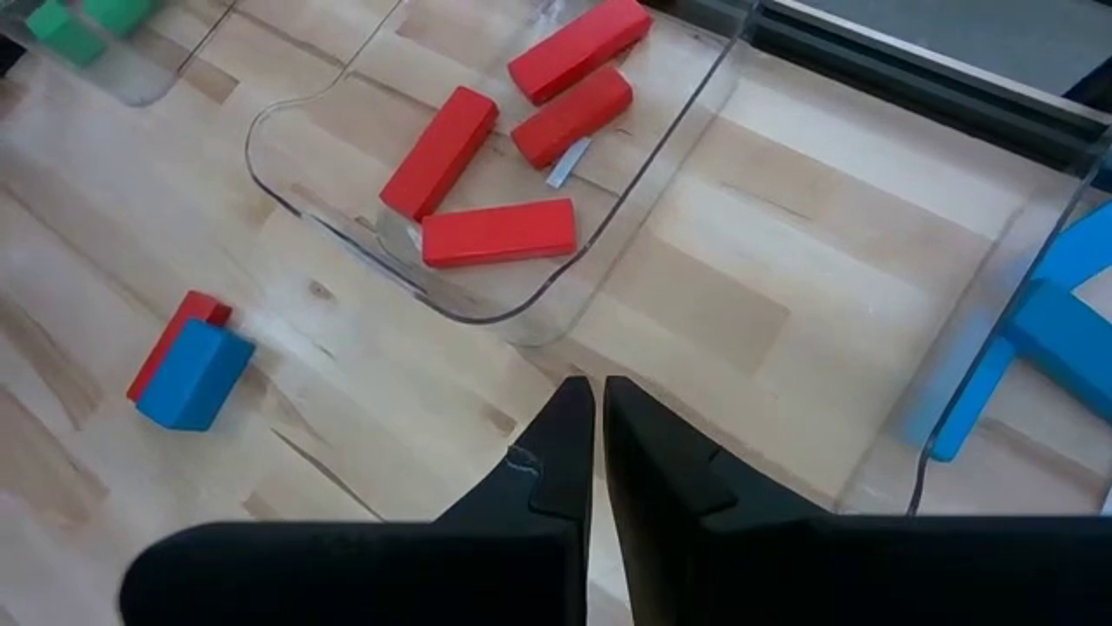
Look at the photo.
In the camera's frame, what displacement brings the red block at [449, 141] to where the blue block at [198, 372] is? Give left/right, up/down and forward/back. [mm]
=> left by 140 millimetres / down by 140 millimetres / back by 25 millimetres
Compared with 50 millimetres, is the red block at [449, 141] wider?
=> nope
